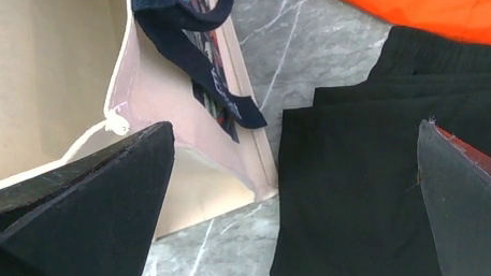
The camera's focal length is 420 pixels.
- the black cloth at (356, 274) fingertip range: 9.8 in
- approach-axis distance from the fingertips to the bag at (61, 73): 5.5 in
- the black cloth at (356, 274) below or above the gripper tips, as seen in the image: below
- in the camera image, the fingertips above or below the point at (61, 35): below
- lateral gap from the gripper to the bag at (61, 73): 7.7 in to the left
